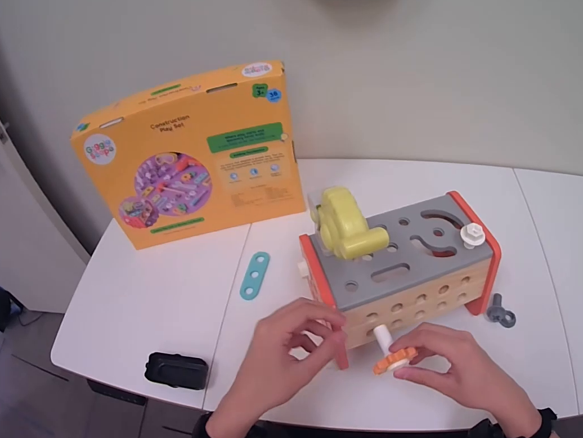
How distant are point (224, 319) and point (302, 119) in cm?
42.8

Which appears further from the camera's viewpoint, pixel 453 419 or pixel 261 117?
pixel 261 117

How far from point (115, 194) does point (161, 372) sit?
1.144 ft

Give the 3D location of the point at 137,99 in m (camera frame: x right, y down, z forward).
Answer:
(-0.275, -0.212, 0.544)

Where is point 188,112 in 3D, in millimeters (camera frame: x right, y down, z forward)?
(-173, -177, 538)

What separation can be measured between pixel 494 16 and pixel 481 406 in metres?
1.103

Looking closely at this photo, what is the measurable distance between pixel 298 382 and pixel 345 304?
114mm

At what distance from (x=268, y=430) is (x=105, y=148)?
1.726ft

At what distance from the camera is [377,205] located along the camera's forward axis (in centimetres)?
72.6

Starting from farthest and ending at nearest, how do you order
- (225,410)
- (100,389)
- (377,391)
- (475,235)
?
(100,389) > (377,391) > (475,235) > (225,410)

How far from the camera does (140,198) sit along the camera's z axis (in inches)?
25.42

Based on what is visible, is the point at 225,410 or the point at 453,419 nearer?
the point at 225,410

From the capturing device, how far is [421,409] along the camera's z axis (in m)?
0.436

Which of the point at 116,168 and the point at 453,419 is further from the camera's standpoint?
the point at 116,168

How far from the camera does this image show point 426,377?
32.7 cm

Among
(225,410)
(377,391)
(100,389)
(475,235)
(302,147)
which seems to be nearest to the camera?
(225,410)

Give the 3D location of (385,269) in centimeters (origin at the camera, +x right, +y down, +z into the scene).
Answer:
(11.6, 6.2, 41.3)

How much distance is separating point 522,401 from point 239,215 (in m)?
0.599

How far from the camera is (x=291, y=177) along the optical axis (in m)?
0.659

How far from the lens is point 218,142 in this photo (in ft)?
1.928

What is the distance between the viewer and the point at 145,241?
2.398ft

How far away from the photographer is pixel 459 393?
0.977ft

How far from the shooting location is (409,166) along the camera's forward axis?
0.831 meters
